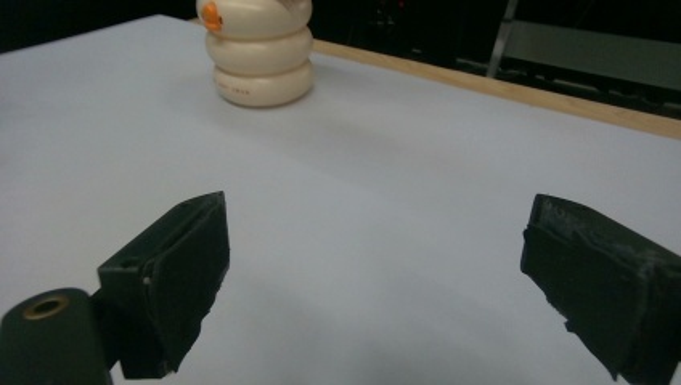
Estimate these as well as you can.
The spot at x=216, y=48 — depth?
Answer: 31.0 centimetres
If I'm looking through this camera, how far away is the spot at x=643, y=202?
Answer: 24.5 centimetres
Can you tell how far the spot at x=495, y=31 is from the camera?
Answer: 149.1 centimetres
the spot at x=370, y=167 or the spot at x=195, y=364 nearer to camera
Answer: The spot at x=195, y=364
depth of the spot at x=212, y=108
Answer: 34.2 centimetres
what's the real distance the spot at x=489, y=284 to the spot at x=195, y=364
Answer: 15.5 centimetres
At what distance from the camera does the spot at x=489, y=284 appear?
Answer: 19.3 centimetres
